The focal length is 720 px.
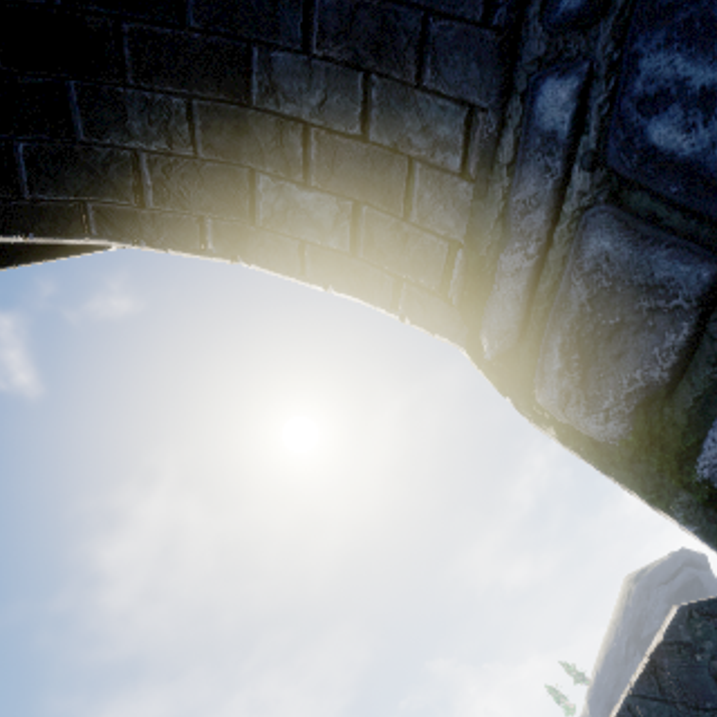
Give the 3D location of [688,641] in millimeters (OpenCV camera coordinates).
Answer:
(1183, 1008, 2294)

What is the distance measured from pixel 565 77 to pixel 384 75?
0.55 m

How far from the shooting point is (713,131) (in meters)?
1.39

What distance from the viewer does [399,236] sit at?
2.15 meters

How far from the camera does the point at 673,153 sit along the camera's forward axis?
4.80 ft

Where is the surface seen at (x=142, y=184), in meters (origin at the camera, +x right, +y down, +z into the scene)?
(-0.62, -0.49, 2.40)

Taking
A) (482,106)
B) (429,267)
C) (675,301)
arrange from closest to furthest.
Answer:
(675,301), (482,106), (429,267)

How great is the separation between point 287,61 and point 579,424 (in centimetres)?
124

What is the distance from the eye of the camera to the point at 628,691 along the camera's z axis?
262cm

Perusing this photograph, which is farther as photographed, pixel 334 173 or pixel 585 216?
pixel 334 173

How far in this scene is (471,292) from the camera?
2017 millimetres

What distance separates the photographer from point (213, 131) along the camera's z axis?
2285 mm

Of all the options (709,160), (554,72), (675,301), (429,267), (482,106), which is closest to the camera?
(709,160)

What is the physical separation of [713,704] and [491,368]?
1.51 metres

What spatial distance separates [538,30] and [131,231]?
1.41 meters

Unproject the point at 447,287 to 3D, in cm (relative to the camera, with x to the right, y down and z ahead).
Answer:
(27, -19, 208)

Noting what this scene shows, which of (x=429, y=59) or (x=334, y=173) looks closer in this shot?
(x=429, y=59)

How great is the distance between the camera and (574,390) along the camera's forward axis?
1.81 meters

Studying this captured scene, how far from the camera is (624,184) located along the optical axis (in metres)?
1.57

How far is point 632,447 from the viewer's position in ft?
5.60

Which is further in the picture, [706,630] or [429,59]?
[706,630]

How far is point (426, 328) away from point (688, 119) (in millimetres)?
968

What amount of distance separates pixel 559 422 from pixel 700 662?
3.88 feet
